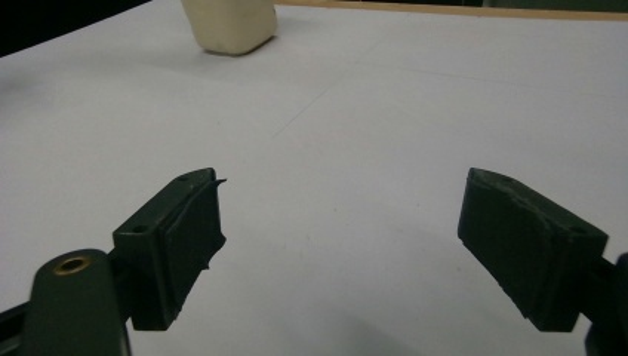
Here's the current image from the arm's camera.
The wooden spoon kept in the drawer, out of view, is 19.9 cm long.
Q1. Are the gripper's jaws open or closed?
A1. Open

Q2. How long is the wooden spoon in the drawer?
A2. The wooden spoon is 19.9 cm long.

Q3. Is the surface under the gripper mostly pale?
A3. Yes, it is.

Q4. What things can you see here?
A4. Two dark gripper fingers, a pale table surface, and part of a cream-coloured object

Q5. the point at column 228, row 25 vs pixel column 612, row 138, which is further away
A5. point at column 228, row 25

